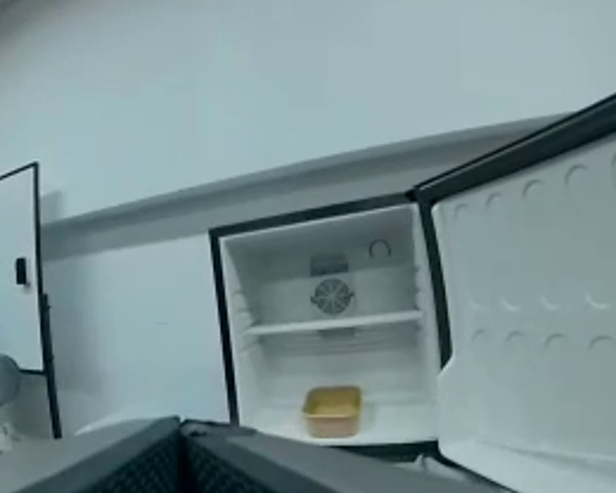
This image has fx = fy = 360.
(1) Which is further into the scene, the surface at column 366, row 401 or the surface at column 24, row 299?
Solution: surface at column 24, row 299
(2) What depth does the camera see the surface at column 100, row 58 at? In meters, please. Just the number.
Solution: 1.296
(3) Report the depth value at the surface at column 188, row 129. In meters, please. Just the number.
Solution: 1.213
(4) 0.4 meters: is the surface at column 349, row 276 farther than that from the camera?
Solution: Yes
